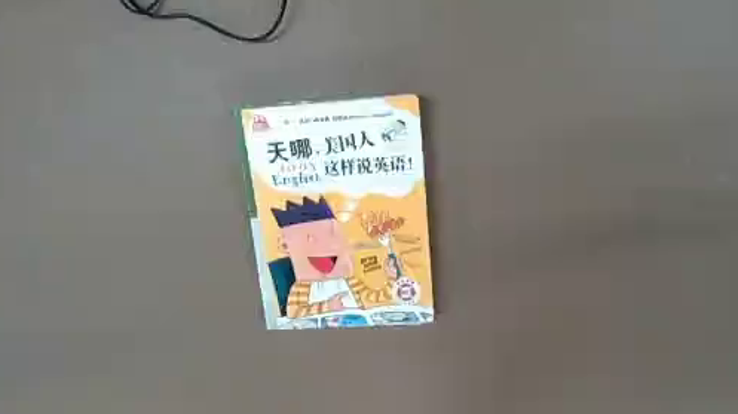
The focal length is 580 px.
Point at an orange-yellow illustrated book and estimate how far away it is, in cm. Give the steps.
Pixel: (333, 166)
Endpoints: (329, 101), (346, 326)
Size in the image = sqrt((346 - 329)^2 + (326 - 101)^2) = 226 px
True size: about 23.1 cm
Depth = focal length * true size / size in the image = 580 * 23.1 / 226 = 59.3 cm
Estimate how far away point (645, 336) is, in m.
0.649
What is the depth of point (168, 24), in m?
0.555
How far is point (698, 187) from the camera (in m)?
0.598
